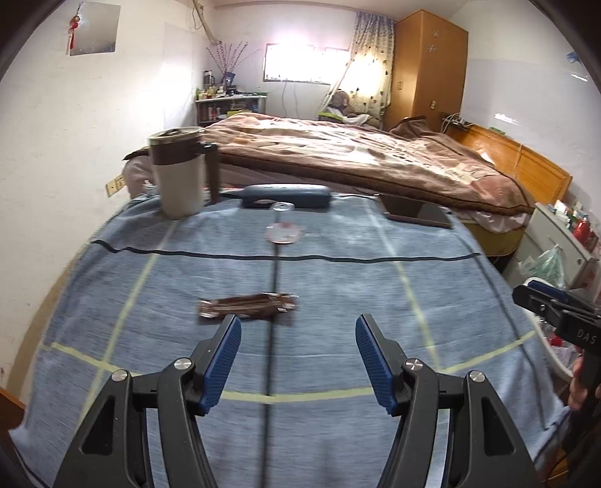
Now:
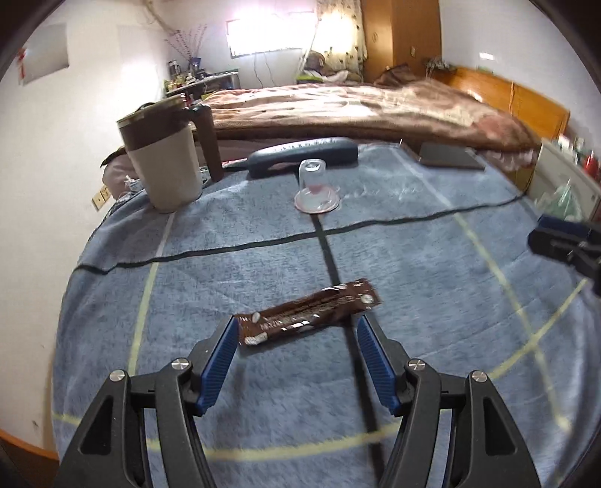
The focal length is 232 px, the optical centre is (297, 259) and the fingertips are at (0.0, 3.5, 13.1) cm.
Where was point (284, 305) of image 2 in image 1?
[233, 298]
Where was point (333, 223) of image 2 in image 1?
[288, 252]
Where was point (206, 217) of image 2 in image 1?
[199, 230]
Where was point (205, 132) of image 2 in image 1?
[212, 165]
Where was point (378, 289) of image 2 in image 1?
[301, 303]
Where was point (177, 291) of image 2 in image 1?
[167, 276]
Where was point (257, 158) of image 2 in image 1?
[249, 192]
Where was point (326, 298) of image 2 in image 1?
[261, 299]
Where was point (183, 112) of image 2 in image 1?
[198, 146]
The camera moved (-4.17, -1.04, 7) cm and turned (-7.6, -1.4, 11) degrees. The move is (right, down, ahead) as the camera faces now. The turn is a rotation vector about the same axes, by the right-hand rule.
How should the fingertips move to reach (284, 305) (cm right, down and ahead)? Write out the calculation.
Same point in image 1: (233, 298)
Lens distortion: too large to triangulate
Depth by eye ~ 14.8 cm
Right of the camera = (x - centre x) * depth / focal length = (284 - 297) * 14.8 / 232 = -0.8 cm
Down from the camera = (y - centre y) * depth / focal length = (305 - 259) * 14.8 / 232 = 2.9 cm
From the fingertips = (right, down, depth) - fingertips = (-0.8, 2.9, 14.8) - (0.0, 3.5, 13.1) = (-0.8, -0.6, 1.7) cm
Between the fingers? no
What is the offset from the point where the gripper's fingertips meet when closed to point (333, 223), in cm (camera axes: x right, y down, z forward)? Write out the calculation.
Same point in image 1: (288, 252)
Lens distortion: small
Corrected for the turn = (288, 252) rotated by (7.6, 1.4, -11) degrees = (289, 222)
Shift in x = 289 - 333 = -44 px
Pixels from centre = 289 - 297 = -8 px
Depth = (focal length * move right - pixels from centre * move ahead) / shift = (232 * (-4.17) - (-8) * 7) / (-44) = (-967.44 - (-56)) / (-44) = -911.44 / (-44) = 20.7 cm
Right of the camera = (x - centre x) * depth / focal length = (333 - 297) * 20.7 / 232 = 3.2 cm
Down from the camera = (y - centre y) * depth / focal length = (223 - 259) * 20.7 / 232 = -3.2 cm
From the fingertips = (right, down, depth) - fingertips = (3.2, -3.2, 20.7) - (0.0, 3.5, 13.1) = (3.2, -6.7, 7.6) cm
Between the fingers? no
